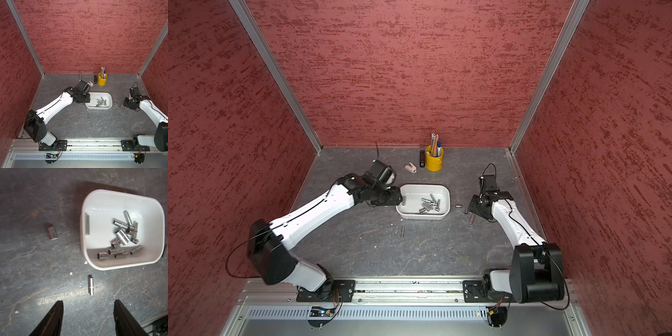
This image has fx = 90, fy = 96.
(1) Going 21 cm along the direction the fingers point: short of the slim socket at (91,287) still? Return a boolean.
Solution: False
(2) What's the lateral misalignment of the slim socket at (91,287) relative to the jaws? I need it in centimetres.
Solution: 0.8 right
